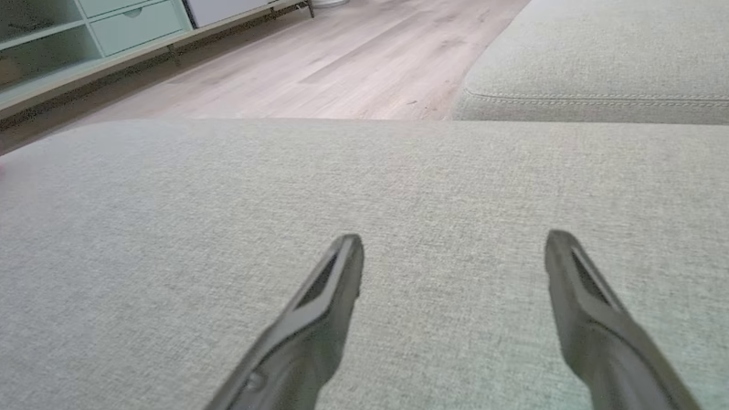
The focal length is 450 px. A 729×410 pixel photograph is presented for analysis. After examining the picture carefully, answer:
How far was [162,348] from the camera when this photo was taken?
0.602ft

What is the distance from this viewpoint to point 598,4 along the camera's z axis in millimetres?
572

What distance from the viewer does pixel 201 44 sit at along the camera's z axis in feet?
9.26

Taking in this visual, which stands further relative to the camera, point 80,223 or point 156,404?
point 80,223

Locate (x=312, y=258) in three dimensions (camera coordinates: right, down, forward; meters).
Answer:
(-0.022, 0.024, 0.206)

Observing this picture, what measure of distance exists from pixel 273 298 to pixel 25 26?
2.26 meters

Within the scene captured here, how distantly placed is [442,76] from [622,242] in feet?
4.84

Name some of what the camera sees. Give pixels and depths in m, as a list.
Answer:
- low cabinet (89,18): 1.918 m

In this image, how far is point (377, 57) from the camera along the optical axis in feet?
6.25

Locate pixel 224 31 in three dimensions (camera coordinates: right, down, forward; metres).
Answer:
(-0.826, -1.043, 2.896)

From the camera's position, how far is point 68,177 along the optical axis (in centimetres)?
37.7

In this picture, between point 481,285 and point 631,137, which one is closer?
point 481,285

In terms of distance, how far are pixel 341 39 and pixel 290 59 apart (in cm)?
33.0

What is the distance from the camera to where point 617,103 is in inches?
15.81

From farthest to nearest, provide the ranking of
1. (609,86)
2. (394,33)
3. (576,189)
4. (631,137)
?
(394,33) → (609,86) → (631,137) → (576,189)

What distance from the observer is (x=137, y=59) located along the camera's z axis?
2.36 m

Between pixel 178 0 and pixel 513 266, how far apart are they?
2.40 m

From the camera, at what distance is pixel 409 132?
0.33 metres
